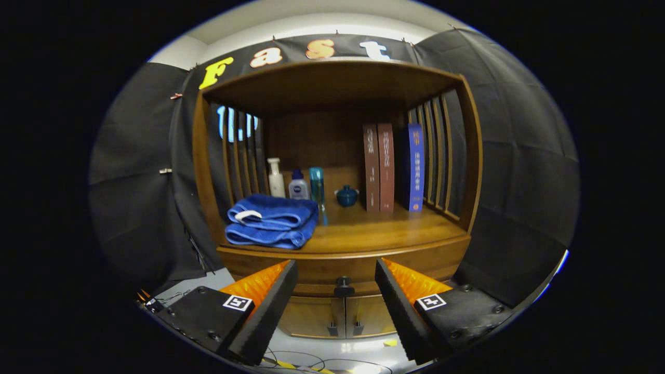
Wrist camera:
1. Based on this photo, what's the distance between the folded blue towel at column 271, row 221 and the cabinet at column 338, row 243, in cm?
14.1
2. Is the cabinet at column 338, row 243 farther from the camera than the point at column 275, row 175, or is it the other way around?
point at column 275, row 175
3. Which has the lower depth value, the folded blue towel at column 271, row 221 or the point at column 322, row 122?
folded blue towel at column 271, row 221
